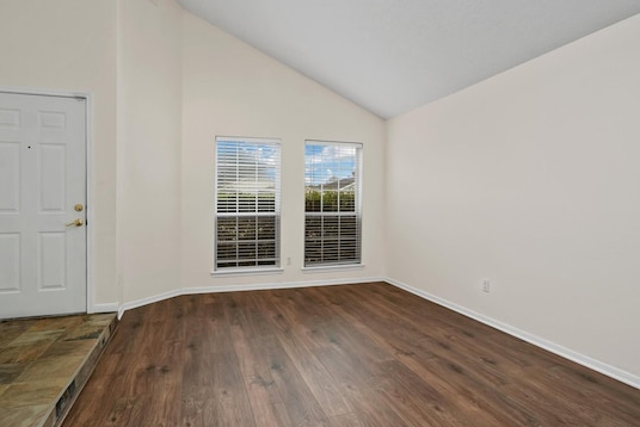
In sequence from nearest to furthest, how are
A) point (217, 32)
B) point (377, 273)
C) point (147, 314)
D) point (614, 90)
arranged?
1. point (614, 90)
2. point (147, 314)
3. point (217, 32)
4. point (377, 273)

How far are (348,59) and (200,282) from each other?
330cm

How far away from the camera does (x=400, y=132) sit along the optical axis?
15.6ft

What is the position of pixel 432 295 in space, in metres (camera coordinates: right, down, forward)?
(1.36, 0.99, 4.17)

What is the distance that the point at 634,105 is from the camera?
90.5 inches

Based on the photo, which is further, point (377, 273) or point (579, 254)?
point (377, 273)

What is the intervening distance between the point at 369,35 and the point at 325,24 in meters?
0.48

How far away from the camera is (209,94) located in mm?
4213

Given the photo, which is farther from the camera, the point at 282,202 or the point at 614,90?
the point at 282,202

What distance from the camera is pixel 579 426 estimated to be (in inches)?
73.9

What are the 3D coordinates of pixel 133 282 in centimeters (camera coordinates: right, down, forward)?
(-206, 75, 359)

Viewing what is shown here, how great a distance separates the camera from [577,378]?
239cm

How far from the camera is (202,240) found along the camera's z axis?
4.27m

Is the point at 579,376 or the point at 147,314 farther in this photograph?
the point at 147,314

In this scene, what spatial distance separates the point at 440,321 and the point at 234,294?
8.05 feet

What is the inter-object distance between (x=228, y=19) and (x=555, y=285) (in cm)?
436

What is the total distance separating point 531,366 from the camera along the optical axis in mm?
2537

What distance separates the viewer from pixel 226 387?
2135 mm

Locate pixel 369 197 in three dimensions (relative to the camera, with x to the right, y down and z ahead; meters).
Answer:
(0.73, -0.25, 5.07)

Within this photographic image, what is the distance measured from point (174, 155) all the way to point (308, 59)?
2.06 meters

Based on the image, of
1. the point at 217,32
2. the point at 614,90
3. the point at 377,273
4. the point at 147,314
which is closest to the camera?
the point at 614,90

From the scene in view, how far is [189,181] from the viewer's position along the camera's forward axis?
13.7ft

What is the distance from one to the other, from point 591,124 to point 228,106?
3716 millimetres
